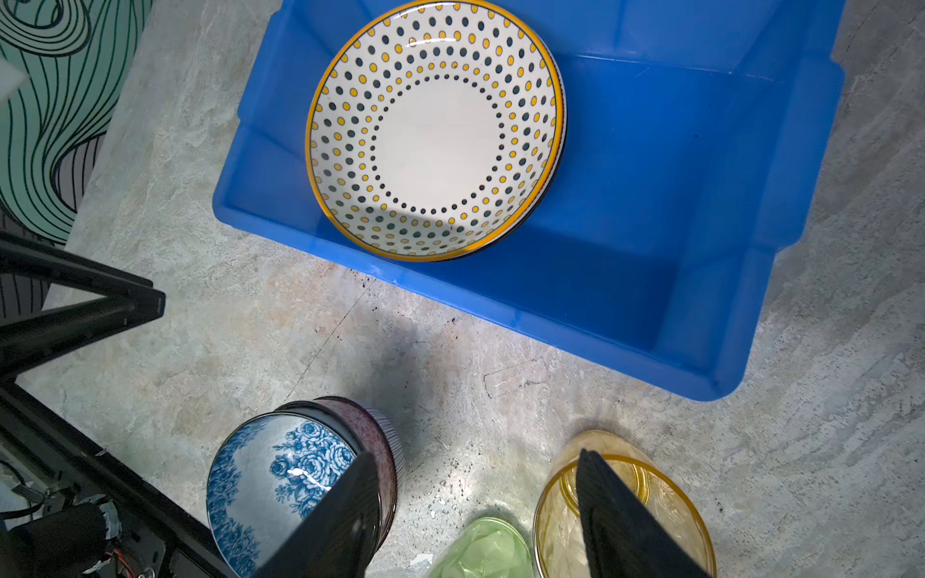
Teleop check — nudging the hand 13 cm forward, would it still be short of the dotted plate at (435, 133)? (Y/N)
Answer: Y
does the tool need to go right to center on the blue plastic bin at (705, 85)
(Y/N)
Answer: Y
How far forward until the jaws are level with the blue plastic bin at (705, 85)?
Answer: 23.1 cm
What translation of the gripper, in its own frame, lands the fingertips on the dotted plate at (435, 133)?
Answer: 3.0 cm to the left, 7.0 cm up and 24.1 cm forward
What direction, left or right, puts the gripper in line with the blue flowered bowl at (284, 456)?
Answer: left
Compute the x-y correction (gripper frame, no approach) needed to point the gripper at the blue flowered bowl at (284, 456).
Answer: 13.2 cm to the left and 11.6 cm down
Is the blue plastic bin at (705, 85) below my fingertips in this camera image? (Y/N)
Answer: N
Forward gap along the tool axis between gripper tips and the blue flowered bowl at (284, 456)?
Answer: 9.3 cm
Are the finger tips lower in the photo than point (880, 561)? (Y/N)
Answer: N
